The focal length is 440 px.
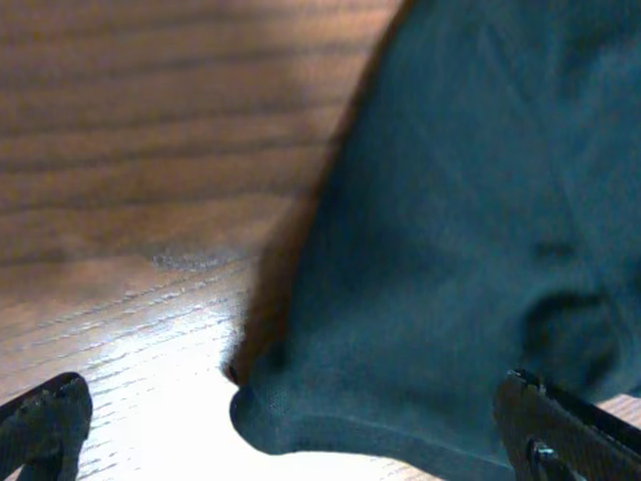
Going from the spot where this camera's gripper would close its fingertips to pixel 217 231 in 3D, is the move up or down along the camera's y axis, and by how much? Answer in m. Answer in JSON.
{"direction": "up", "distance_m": 0.037}

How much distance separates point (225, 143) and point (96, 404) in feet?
0.293

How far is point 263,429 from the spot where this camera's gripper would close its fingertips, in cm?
5.8

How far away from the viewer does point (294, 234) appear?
14.6cm

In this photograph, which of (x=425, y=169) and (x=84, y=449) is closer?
(x=84, y=449)

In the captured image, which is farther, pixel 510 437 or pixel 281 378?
pixel 281 378

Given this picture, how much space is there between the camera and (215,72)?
13.2 centimetres

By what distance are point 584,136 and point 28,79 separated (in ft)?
0.667

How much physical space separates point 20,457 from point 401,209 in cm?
12.7

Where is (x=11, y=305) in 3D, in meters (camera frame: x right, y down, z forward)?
(-0.088, 0.018, 0.117)

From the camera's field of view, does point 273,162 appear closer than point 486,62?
Yes

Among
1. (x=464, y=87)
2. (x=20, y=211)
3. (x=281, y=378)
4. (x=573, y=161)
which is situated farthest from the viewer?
(x=573, y=161)

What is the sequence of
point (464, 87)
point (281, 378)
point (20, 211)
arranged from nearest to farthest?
point (20, 211) < point (281, 378) < point (464, 87)

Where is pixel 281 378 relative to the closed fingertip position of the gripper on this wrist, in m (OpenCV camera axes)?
(-0.006, 0.011, 0.045)

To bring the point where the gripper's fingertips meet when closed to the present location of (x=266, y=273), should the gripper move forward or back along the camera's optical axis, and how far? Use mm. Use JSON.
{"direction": "forward", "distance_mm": 49}

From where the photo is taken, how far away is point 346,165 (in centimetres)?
14.9

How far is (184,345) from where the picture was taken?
13.6 centimetres

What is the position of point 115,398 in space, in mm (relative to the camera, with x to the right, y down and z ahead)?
(-63, 49, 129)

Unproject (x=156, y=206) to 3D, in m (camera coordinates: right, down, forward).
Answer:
(-0.050, -0.010, 0.129)

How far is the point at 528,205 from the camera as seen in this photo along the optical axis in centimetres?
17.9

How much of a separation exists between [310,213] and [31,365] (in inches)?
3.80

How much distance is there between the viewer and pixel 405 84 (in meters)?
0.153

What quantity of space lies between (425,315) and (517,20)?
0.388 ft

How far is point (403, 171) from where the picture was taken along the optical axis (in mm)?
156

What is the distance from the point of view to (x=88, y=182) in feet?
0.399

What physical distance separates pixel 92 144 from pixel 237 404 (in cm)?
9.3

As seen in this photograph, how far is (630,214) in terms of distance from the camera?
7.85 inches
